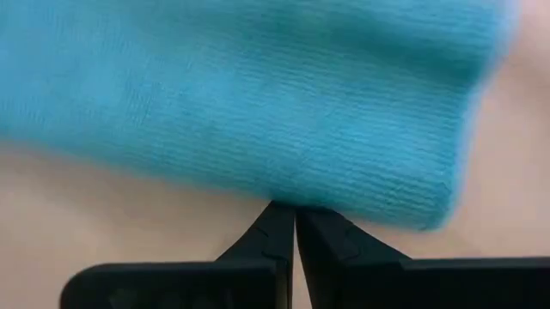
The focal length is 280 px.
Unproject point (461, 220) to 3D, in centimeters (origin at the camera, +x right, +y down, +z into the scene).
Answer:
(7.5, 2.7, 11.1)

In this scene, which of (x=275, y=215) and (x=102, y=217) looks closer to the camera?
(x=275, y=215)

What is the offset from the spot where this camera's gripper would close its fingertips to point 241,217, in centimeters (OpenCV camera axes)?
(-2.4, 0.8, 0.6)

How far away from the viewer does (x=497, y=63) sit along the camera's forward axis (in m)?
0.103

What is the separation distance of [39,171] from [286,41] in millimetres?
116

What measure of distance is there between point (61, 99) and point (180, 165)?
0.177ft

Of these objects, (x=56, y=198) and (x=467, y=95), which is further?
(x=56, y=198)

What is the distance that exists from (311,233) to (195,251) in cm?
6.1

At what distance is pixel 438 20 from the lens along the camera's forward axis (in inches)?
3.46

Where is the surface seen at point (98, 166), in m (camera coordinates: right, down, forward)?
(-0.073, 0.006, 0.116)

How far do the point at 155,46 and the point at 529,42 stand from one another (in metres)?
0.137

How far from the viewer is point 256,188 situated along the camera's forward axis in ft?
0.313

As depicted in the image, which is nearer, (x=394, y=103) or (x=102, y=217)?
(x=394, y=103)

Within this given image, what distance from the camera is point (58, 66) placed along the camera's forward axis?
106mm

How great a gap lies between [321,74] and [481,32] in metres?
0.051

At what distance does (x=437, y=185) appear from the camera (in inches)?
3.44

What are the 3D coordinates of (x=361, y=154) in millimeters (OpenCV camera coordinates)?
(28, 1, 90)

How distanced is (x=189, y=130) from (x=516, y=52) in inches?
4.82

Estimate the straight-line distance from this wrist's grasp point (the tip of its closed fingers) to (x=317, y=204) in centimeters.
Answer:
2.0

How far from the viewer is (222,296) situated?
0.035m

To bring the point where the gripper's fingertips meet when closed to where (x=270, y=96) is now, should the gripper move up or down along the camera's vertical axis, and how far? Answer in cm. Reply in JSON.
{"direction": "up", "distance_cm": 3.8}

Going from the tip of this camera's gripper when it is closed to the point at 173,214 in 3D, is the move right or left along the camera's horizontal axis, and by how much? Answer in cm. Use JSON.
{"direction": "left", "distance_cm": 5.3}

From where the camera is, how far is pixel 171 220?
0.118 meters

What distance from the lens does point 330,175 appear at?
90 mm

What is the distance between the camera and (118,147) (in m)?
0.102
